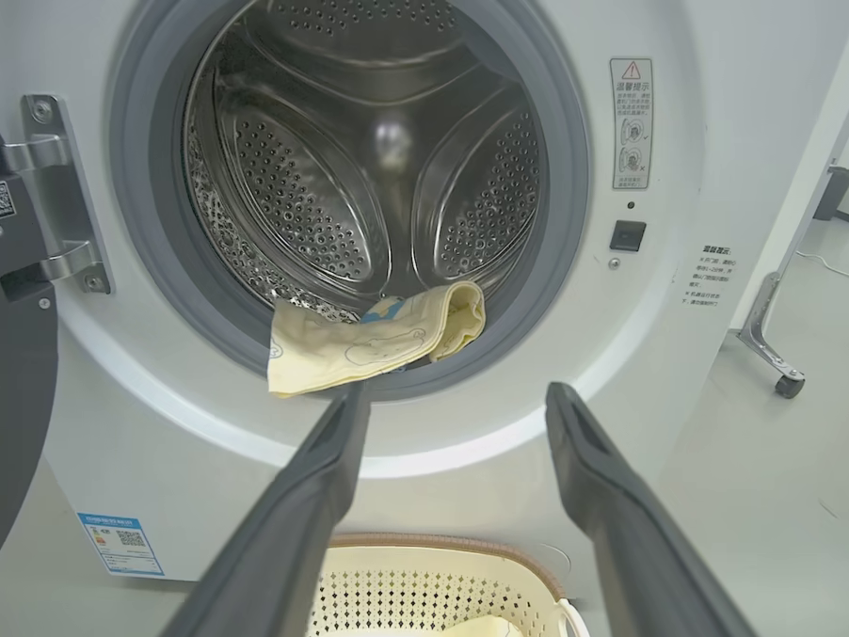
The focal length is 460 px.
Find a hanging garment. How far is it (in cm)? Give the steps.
Location: (371, 340)
Opposite edges: (269, 349), (484, 328)
Size in the image = √((484 - 269)² + (349 - 328)²) = 216 px
Actual size ≈ 18.1 cm
Depth = focal length · actual size / size in the image = 460 · 18.1 / 216 = 38.5 cm
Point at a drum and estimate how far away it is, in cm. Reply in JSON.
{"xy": [361, 169], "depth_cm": 41.7}
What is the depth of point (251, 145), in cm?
40.6
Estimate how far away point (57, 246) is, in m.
0.33
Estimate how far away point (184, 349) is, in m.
0.39
